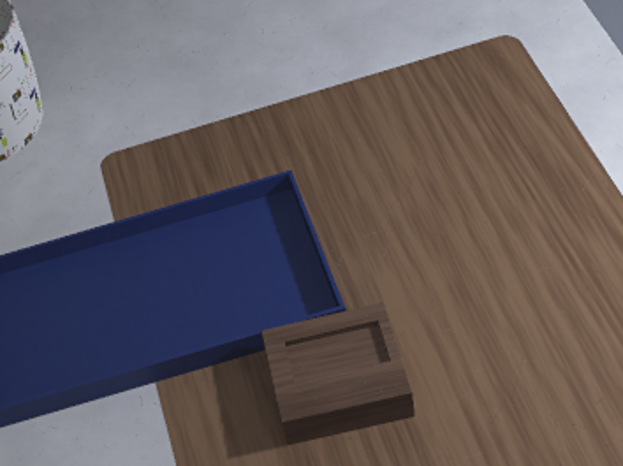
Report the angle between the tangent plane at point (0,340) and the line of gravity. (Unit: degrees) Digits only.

90

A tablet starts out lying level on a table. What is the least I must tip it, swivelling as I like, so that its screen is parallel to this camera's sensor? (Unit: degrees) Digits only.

42

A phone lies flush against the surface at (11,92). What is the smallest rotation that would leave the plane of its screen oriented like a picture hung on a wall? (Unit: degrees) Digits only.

2

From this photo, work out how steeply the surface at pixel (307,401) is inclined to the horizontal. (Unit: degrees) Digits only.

0

